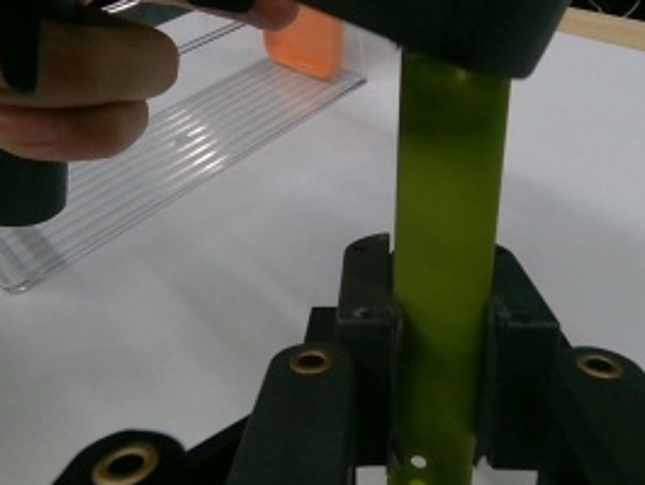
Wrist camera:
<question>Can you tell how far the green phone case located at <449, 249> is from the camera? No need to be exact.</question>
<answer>Approximately 8 centimeters</answer>
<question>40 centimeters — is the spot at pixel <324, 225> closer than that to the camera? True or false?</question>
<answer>True</answer>
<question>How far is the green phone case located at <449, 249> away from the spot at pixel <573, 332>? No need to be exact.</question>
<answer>Approximately 15 centimeters</answer>
